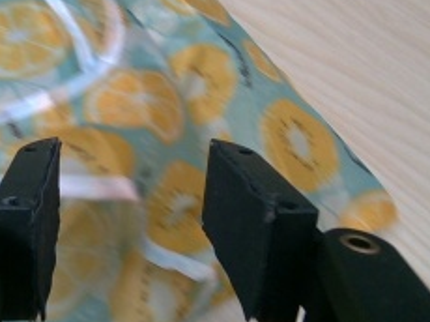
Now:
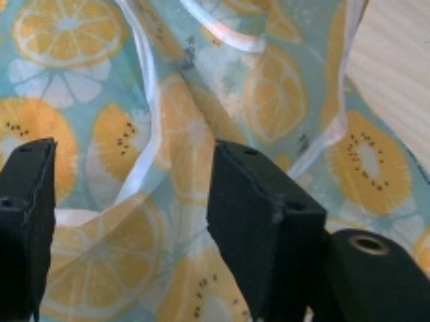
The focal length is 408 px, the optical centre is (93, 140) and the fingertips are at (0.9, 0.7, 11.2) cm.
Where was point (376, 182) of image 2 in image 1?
[307, 163]
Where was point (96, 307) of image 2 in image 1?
[55, 303]
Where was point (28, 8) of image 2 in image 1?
out of view
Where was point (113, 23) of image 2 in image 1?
[58, 33]
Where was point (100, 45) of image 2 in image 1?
[47, 54]
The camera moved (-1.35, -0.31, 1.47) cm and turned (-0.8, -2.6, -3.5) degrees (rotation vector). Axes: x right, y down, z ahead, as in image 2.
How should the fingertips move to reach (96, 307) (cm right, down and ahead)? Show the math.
Same point in image 1: (55, 303)
Lens distortion: small
Corrected for the turn = (55, 303) rotated by (0.8, 2.6, 3.5) degrees = (64, 294)
Disparity in x = 64 - 96 = -32 px
Pixels from centre = 64 - 93 = -29 px
Depth = (focal length · move right - pixels from centre · move ahead) / disparity = (408 · (-1.35) - (-29) · 1.47) / (-32) = (-550.8 - (-42.63)) / (-32) = -508.17 / (-32) = 15.9 cm
Right of the camera = (x - centre x) · depth / focal length = (96 - 93) · 15.9 / 408 = 0.1 cm
Down from the camera = (y - centre y) · depth / focal length = (307 - 140) · 15.9 / 408 = 6.5 cm
From the fingertips = (right, down, depth) - fingertips = (0.1, 6.5, 15.9) - (0.9, 0.7, 11.2) = (-0.8, 5.8, 4.7) cm
Is that point where the fingertips would close? no
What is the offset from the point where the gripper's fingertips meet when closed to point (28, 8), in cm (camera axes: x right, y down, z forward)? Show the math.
Same point in image 1: out of view, so can't triangulate
Depth ≈ 18.8 cm
Right of the camera = (x - centre x) · depth / focal length = (28 - 93) · 18.8 / 408 = -3.0 cm
Down from the camera = (y - centre y) · depth / focal length = (8 - 140) · 18.8 / 408 = -6.1 cm
From the fingertips = (right, down, depth) - fingertips = (-3.0, -6.1, 18.8) - (0.9, 0.7, 11.2) = (-3.9, -6.8, 7.6) cm
Is that point where the fingertips would close? no
